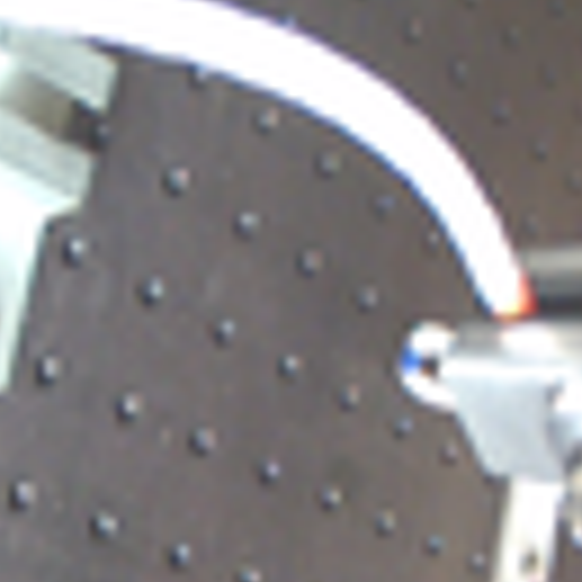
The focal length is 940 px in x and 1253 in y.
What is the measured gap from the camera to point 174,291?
256 mm

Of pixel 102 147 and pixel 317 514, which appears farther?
pixel 317 514

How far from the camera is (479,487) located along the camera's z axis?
0.331m

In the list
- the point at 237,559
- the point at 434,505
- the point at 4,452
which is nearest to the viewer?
the point at 4,452

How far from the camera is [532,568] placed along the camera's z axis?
1.140ft

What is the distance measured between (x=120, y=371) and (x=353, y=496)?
0.087 m

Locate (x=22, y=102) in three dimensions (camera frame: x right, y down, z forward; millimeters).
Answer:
(-67, -36, 227)

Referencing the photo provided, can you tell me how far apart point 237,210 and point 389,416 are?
0.248 ft

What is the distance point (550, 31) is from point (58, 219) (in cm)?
22.1

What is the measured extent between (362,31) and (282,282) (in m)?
0.071

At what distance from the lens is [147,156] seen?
25.2 centimetres

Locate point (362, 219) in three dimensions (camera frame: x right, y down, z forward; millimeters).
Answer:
(23, -17, 300)

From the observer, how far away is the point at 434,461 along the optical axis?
0.317 meters

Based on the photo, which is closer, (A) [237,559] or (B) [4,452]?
(B) [4,452]

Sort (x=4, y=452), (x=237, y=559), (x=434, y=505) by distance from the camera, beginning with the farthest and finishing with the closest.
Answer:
(x=434, y=505)
(x=237, y=559)
(x=4, y=452)

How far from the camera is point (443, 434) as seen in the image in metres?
0.320

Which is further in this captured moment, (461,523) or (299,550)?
(461,523)

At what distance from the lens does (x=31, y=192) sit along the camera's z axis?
0.213 m

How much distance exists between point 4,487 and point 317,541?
0.335 feet

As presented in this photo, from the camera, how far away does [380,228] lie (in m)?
0.304

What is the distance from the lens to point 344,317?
0.962 feet

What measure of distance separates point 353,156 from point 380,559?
0.098 metres

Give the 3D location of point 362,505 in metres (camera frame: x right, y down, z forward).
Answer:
(0.023, 0.051, 0.296)
